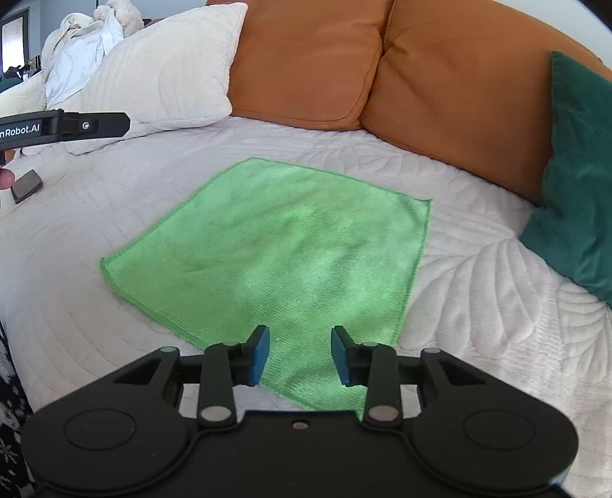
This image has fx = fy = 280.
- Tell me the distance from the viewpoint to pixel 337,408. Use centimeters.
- 15.4 cm
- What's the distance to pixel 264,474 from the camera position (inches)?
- 1.6 in
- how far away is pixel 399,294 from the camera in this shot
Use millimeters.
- 214 mm
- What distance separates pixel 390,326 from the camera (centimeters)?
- 19.5 cm
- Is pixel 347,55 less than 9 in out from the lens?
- No
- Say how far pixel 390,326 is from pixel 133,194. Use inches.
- 13.3 in
